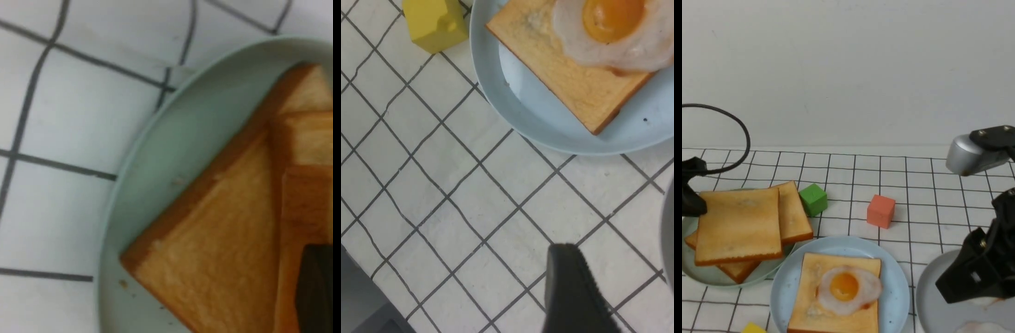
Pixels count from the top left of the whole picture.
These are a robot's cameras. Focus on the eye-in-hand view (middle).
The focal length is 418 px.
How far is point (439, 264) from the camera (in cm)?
34.8
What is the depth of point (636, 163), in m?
0.290
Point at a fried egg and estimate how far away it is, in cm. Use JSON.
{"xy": [616, 32], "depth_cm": 27.7}
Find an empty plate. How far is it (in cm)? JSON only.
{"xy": [538, 115], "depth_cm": 31.8}
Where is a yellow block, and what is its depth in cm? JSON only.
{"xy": [434, 21], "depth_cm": 31.9}
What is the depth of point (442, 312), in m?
0.345
